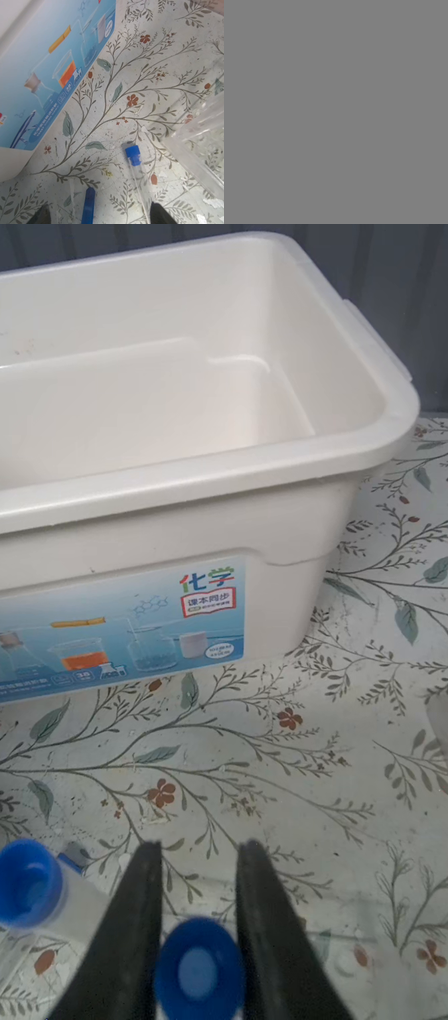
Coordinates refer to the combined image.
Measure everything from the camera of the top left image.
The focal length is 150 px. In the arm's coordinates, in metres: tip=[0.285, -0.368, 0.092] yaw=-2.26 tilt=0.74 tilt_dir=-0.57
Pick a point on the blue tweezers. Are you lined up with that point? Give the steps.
Blue tweezers: at (86, 223)
Spot straight below the gripper: (105, 195)
Offset right in the picture ≈ -0.020 m
Offset up in the picture ≈ -0.024 m
Picture right, in the arm's axes = (cos(yaw), sin(yaw)) = (cos(-2.26), sin(-2.26)) = (-0.636, -0.772)
Picture up, in the arm's axes = (-sin(yaw), cos(yaw)) = (0.772, -0.636)
Move = offset right × picture right + offset up × picture up = -0.020 × (-0.636, -0.772) + (-0.024) × (0.772, -0.636) = (-0.006, 0.031) m
Target = tip + move = (0.285, -0.368) + (-0.006, 0.031) = (0.279, -0.337) m
Length of the move = √((-0.006)² + 0.031²) = 0.032 m
Lined up (within 0.02 m)? 0.032 ≥ 0.02, so no
